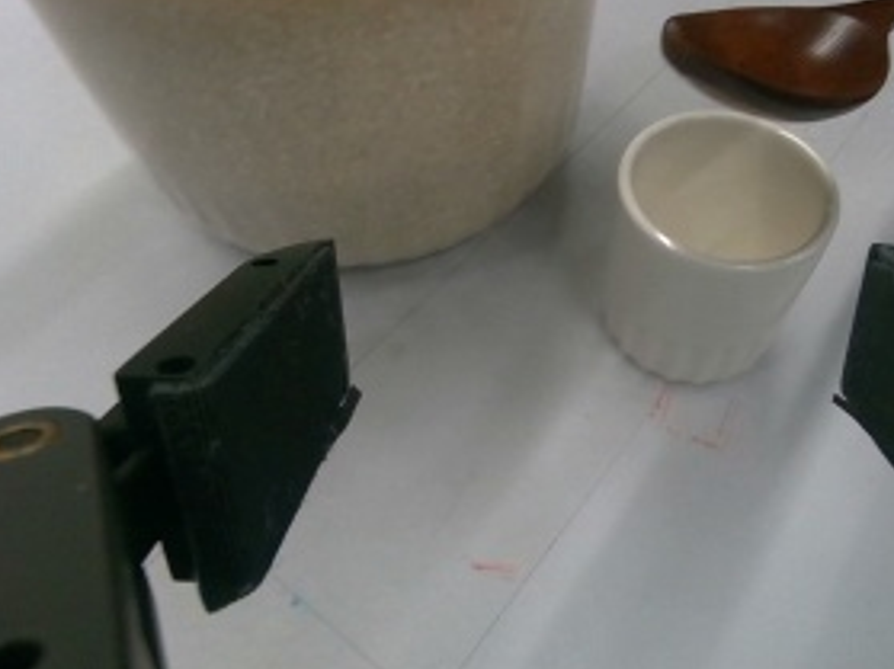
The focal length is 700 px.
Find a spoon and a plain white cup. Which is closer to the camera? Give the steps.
Spoon: pixel (802, 56), depth: about 17.1 cm
Plain white cup: pixel (722, 228), depth: about 24.1 cm
Comparison: 17.1 < 24.1
Answer: spoon
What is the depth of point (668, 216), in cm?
24.3
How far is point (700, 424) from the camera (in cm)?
23.5
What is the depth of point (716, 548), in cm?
21.2
